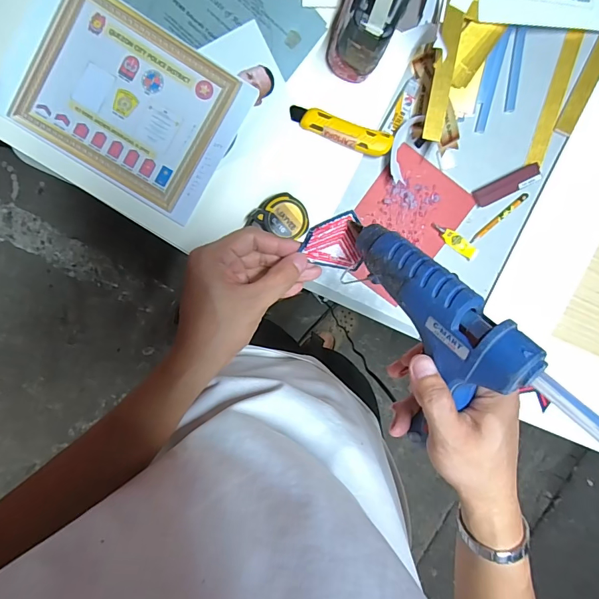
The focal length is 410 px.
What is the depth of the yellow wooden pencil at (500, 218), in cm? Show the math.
Edge pixels: (470, 242), (527, 193)
Physical size parallel to the image plane ≈ 11.1 cm
Size in pixels = sqrt((527 - 470)^2 + (242 - 193)^2) = 75 px
Distance from the camera = focal length * physical size / size in pixels = 410 * 11.1 / 75 = 60.7 cm
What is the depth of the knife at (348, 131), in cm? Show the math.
Edge pixels: (289, 113), (391, 148)
Physical size parallel to the image plane ≈ 15.0 cm
Size in pixels = sqrt((391 - 289)^2 + (148 - 113)^2) = 108 px
Distance from the camera = focal length * physical size / size in pixels = 410 * 15.0 / 108 = 56.9 cm
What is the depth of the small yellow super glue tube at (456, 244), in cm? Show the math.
Edge pixels: (432, 224), (474, 256)
Physical size parallel to the image plane ≈ 7.8 cm
Size in pixels = sqrt((474 - 432)^2 + (256 - 224)^2) = 53 px
Distance from the camera = focal length * physical size / size in pixels = 410 * 7.8 / 53 = 60.3 cm
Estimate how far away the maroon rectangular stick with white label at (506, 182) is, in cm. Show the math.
Edge pixels: (474, 201), (539, 168)
Physical size parallel to the image plane ≈ 10.6 cm
Size in pixels = sqrt((539 - 474)^2 + (201 - 168)^2) = 73 px
Distance from the camera = focal length * physical size / size in pixels = 410 * 10.6 / 73 = 59.5 cm
